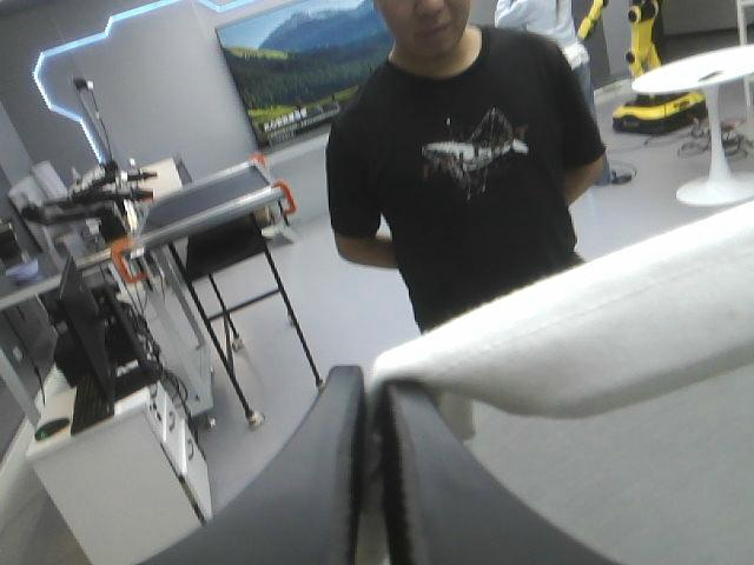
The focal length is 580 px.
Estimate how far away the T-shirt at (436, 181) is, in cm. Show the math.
True size ≈ 48.6 cm
Edge pixels: (333, 228), (590, 113)
Apparent size = √((590 − 333)² + (228 − 113)²) = 282 px
Depth = focal length × true size ÷ apparent size = 580 × 48.6 ÷ 282 = 100.0 cm
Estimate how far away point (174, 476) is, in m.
1.991
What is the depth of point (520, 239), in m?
0.987
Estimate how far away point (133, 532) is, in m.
2.011
